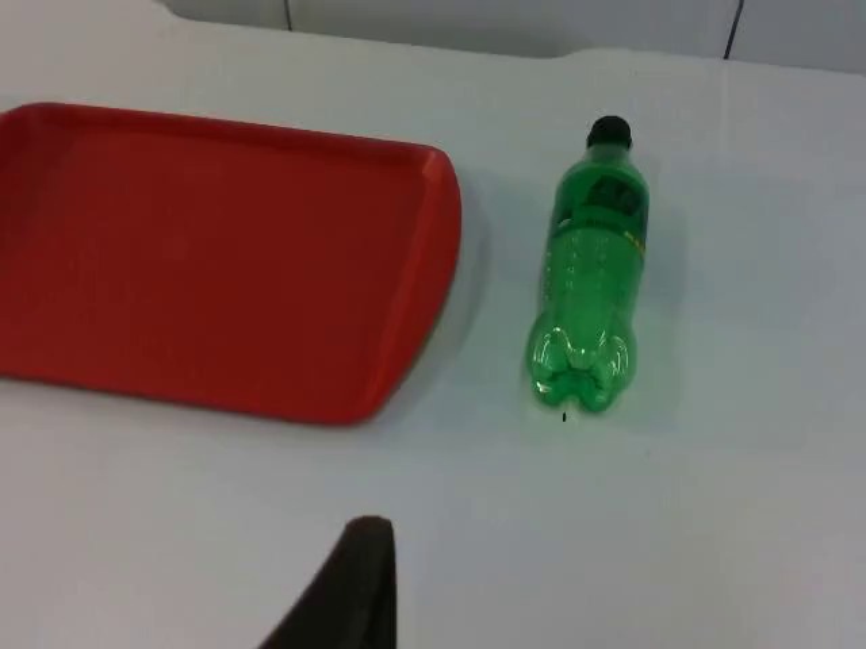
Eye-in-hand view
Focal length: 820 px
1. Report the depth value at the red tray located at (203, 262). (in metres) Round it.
Looks like 0.55 m.
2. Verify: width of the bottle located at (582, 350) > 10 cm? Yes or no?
no
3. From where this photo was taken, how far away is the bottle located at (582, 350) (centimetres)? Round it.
Maybe 44 cm.
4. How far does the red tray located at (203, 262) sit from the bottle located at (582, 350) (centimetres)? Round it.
roughly 26 cm
